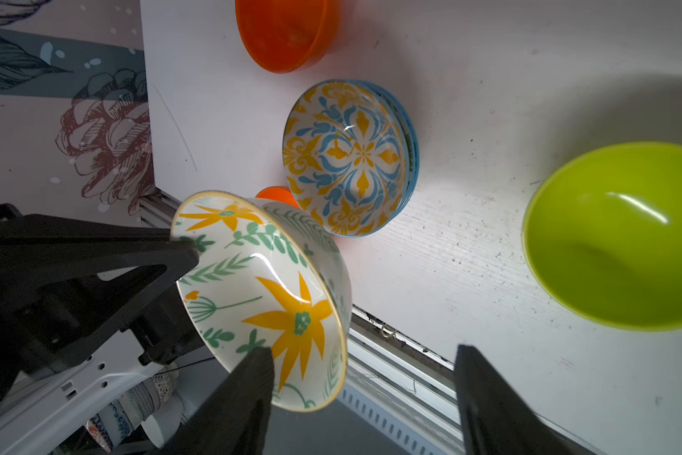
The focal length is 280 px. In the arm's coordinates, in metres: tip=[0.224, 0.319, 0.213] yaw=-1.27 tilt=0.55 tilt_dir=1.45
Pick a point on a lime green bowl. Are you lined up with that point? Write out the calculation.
Lime green bowl: at (642, 237)
Going straight down, the gripper lands at: (469, 210)
Error right in the picture: about 0.119 m
Error up in the picture: about 0.001 m
Picture right, in the arm's axes = (cos(yaw), sin(yaw)) = (cos(-1.27), sin(-1.27)) = (0.296, -0.955)
Picture up, in the arm's axes = (-sin(yaw), cos(yaw)) = (0.955, 0.296)
Move = error right * picture right + error up * picture up = 0.119 * (0.296, -0.955) + 0.001 * (0.955, 0.296) = (0.036, -0.113) m
New position = tip + move = (0.224, 0.319) + (0.036, -0.113) = (0.260, 0.206) m
Length of the move = sqrt(0.036^2 + (-0.113)^2) = 0.119 m
Lined up (within 0.02 m)? 0.119 >= 0.02, so no
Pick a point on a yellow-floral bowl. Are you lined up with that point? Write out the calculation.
Yellow-floral bowl: at (265, 291)
Going straight down, the gripper lands at: (469, 210)
Error right in the picture: about -0.101 m
Error up in the picture: about -0.028 m
Picture right, in the arm's axes = (cos(yaw), sin(yaw)) = (cos(-1.27), sin(-1.27)) = (0.296, -0.955)
Picture up, in the arm's axes = (-sin(yaw), cos(yaw)) = (0.955, 0.296)
Move = error right * picture right + error up * picture up = -0.101 * (0.296, -0.955) + (-0.028) * (0.955, 0.296) = (-0.057, 0.088) m
New position = tip + move = (0.224, 0.319) + (-0.057, 0.088) = (0.167, 0.407) m
Length of the move = sqrt((-0.057)^2 + 0.088^2) = 0.105 m
Lined up (within 0.02 m)? 0.105 >= 0.02, so no
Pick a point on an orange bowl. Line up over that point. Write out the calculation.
Orange bowl: at (288, 1)
Going straight down, the gripper lands at: (469, 210)
Error right in the picture: about -0.186 m
Error up in the picture: about 0.186 m
Picture right, in the arm's axes = (cos(yaw), sin(yaw)) = (cos(-1.27), sin(-1.27)) = (0.296, -0.955)
Picture up, in the arm's axes = (-sin(yaw), cos(yaw)) = (0.955, 0.296)
Move = error right * picture right + error up * picture up = -0.186 * (0.296, -0.955) + 0.186 * (0.955, 0.296) = (0.123, 0.233) m
New position = tip + move = (0.224, 0.319) + (0.123, 0.233) = (0.347, 0.552) m
Length of the move = sqrt(0.123^2 + 0.233^2) = 0.263 m
Lined up before moving (within 0.02 m)? 0.263 >= 0.02, so no
